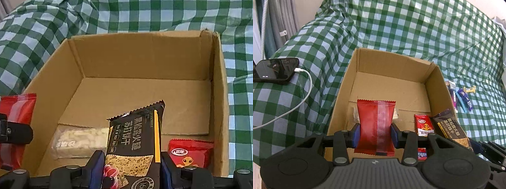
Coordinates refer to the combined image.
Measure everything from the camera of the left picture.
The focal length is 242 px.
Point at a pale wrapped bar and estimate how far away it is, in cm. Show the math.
Position in the image: (79, 140)
Opposite edges: (79, 158), (80, 127)
Size in the image = sqrt((80 - 79)^2 + (158 - 127)^2) = 31 px
Physical size ≈ 4.6 cm
Depth = focal length * physical size / size in the image = 242 * 4.6 / 31 = 35.9 cm
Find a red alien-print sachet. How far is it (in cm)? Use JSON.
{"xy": [190, 153], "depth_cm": 31.0}
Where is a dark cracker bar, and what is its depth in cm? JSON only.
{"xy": [135, 154], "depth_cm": 13.4}
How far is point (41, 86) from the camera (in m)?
0.36
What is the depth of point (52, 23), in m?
0.54
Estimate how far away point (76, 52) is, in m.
0.45
